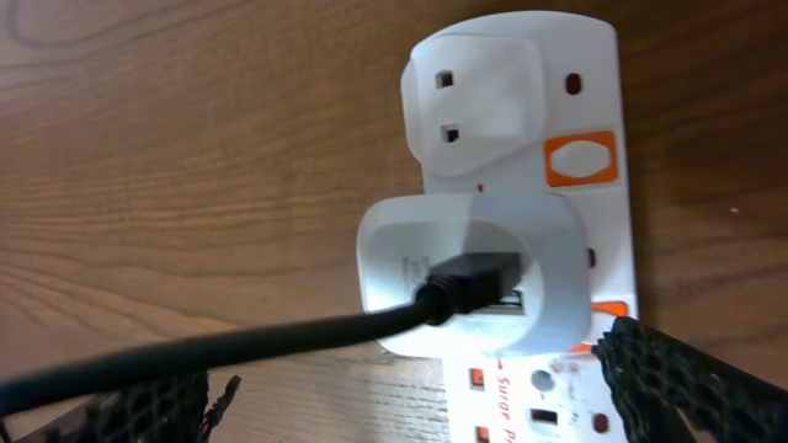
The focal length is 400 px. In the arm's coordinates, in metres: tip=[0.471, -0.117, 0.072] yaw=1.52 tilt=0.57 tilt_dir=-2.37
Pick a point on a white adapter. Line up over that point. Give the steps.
White adapter: at (420, 229)
Where the gripper would land: (428, 332)
Gap right in the picture ~ -0.002 m
Gap up in the picture ~ 0.031 m
Picture right, in the arm's axes = (cos(yaw), sin(yaw)) = (cos(1.52), sin(1.52)) = (0.051, 0.999)
Picture up, in the arm's axes = (-sin(yaw), cos(yaw)) = (-0.999, 0.051)
Move = gap right * picture right + gap up * picture up = -0.002 * (0.051, 0.999) + 0.031 * (-0.999, 0.051) = (-0.031, 0.000) m
Target = tip + move = (0.471, -0.117) + (-0.031, 0.000) = (0.440, -0.117) m
Length of the move = sqrt((-0.031)**2 + 0.000**2) = 0.031 m
Lined up before moving (within 0.02 m)? 0.031 >= 0.02, so no
